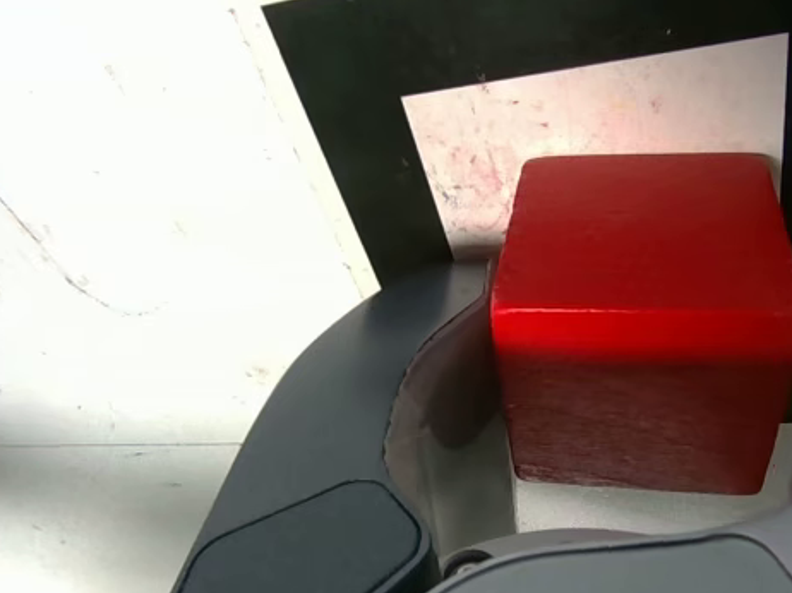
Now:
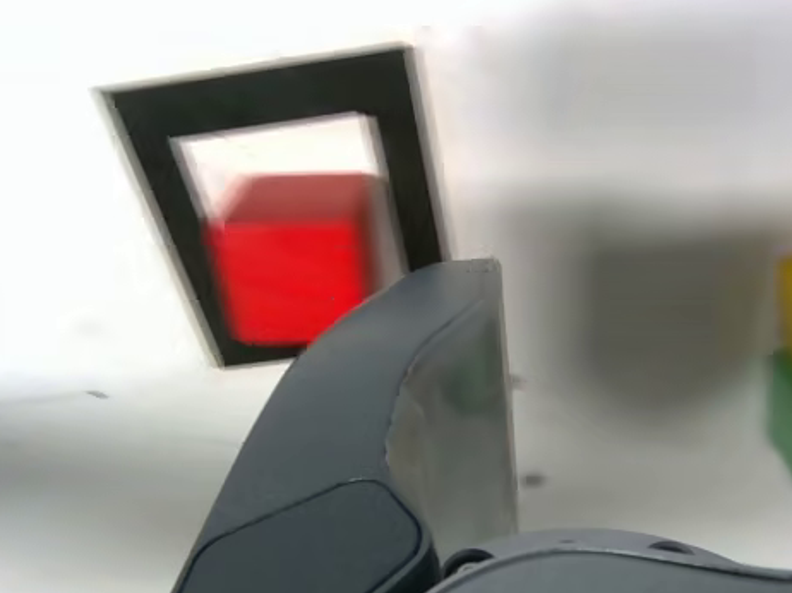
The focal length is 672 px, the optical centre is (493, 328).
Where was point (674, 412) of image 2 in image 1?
out of view
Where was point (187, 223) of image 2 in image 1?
[412, 239]
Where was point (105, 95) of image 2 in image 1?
[272, 16]
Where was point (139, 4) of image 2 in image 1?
out of view
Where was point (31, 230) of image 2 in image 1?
[172, 245]
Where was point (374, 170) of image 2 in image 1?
[783, 151]
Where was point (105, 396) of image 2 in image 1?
hidden
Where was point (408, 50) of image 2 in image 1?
out of view
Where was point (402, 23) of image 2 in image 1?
out of view
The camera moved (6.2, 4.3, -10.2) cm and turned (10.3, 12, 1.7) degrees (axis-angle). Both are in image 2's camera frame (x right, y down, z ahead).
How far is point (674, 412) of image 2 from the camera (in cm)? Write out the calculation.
Same point in image 1: out of view, so can't triangulate
Depth by eye: about 28.0 cm
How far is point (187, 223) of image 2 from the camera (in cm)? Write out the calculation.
Same point in image 1: (412, 239)
Lens distortion: small
Corrected for the turn = (412, 239) rotated by (-10.3, -12, -1.7) degrees = (263, 364)
Parallax in y = 364 - 223 = 141 px
Pixels from centre = 364 - 328 = 36 px
Depth = (focal length * move down - pixels from centre * move ahead) / parallax = (672 * 4.3 - 36 * (-10.2)) / 141 = (2889.6 - (-367.2)) / 141 = 3256.8 / 141 = 23.1 cm
